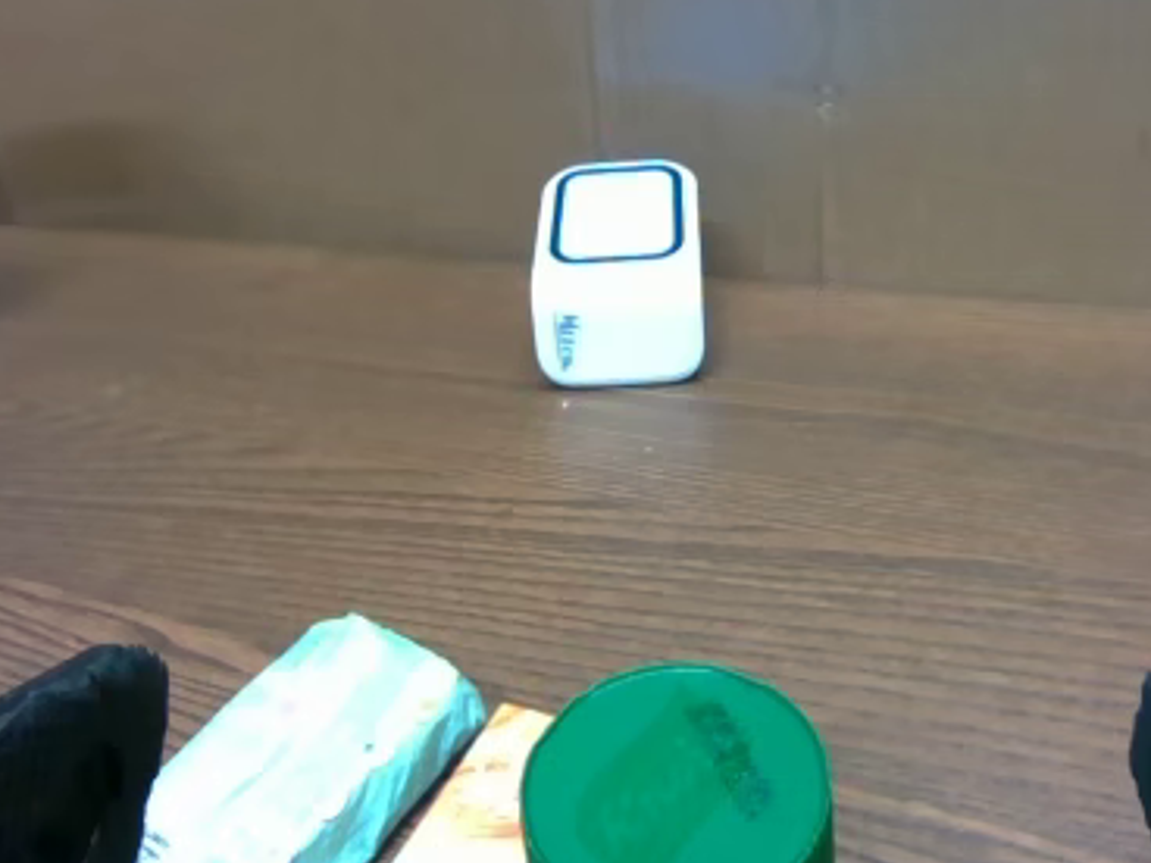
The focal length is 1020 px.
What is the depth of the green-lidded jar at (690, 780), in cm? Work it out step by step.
Real span ≈ 6.4 cm
Endpoints: (523, 780), (830, 780)
Span in pixels = 830 - 523 = 307 px
Distance = focal length · real span / span in pixels = 1020 · 6.4 / 307 = 21.3 cm
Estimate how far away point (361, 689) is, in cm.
31.4
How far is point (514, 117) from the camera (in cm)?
68.9
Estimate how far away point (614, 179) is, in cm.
58.5
